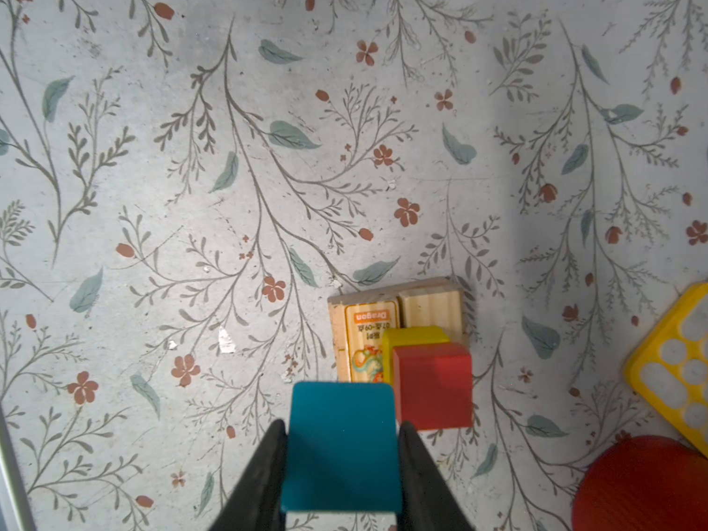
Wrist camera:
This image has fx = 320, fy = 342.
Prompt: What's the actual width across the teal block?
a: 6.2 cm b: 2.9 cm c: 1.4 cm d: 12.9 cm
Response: b

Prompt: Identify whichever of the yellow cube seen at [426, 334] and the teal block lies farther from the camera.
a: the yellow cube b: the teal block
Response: a

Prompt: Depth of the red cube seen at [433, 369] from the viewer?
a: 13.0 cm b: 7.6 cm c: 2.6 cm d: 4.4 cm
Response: a

